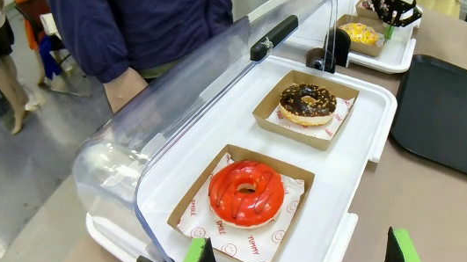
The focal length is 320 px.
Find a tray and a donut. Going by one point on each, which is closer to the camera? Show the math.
Tray: at (455, 118), depth ~ 53.9 cm
Donut: at (245, 192), depth ~ 38.5 cm
Comparison: 38.5 < 53.9
Closer: donut
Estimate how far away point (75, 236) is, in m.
1.31
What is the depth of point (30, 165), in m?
1.62
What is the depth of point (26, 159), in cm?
165.3
